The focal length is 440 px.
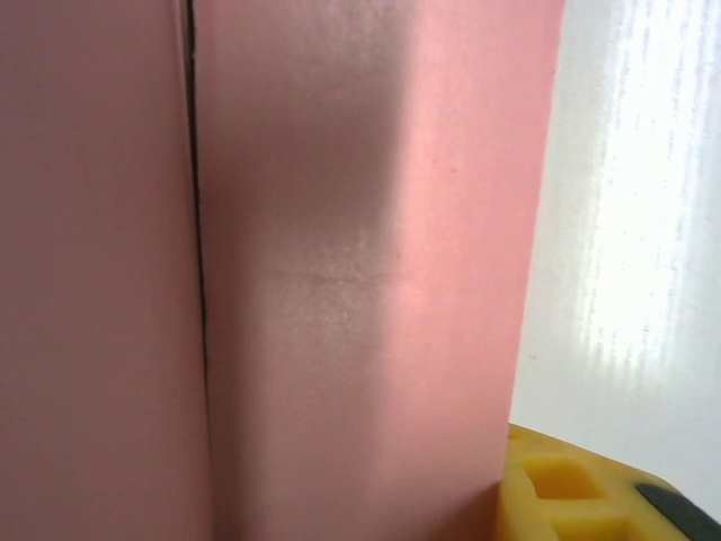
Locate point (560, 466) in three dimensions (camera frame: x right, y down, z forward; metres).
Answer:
(0.031, 0.030, 0.067)

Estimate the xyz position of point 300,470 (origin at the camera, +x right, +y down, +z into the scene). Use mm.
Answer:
(-7, 26, 58)

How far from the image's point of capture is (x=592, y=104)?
0.14 m

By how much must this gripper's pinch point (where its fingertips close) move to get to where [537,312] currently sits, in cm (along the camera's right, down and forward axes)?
(6.5, -1.9, 7.0)

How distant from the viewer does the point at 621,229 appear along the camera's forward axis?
0.500ft

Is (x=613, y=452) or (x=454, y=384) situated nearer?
(x=454, y=384)

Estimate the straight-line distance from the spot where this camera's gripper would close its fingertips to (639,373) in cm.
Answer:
12.6

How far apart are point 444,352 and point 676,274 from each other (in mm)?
140

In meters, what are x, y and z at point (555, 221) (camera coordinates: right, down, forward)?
(0.070, -0.017, 0.154)

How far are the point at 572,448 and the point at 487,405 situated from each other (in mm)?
24

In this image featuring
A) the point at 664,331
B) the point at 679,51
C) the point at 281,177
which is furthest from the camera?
the point at 664,331

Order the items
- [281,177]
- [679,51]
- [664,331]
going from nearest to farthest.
1. [281,177]
2. [679,51]
3. [664,331]

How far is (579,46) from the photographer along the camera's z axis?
0.14m

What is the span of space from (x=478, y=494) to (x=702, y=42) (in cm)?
15.6

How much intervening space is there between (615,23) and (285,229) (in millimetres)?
145

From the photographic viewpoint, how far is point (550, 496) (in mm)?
66

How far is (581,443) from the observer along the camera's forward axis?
0.17 meters

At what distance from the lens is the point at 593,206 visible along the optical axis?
5.98 inches

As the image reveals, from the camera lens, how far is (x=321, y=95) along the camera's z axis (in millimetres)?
49

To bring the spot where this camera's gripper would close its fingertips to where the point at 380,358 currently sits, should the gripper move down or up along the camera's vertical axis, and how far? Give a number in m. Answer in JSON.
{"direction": "up", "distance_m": 0.023}

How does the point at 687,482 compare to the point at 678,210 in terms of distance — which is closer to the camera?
the point at 678,210

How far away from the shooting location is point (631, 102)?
0.14m

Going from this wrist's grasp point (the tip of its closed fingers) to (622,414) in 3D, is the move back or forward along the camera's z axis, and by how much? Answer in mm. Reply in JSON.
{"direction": "forward", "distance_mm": 75}

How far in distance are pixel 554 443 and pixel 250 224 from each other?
0.06 metres

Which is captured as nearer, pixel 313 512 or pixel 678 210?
pixel 313 512

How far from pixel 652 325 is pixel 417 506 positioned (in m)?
0.14

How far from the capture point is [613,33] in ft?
0.46
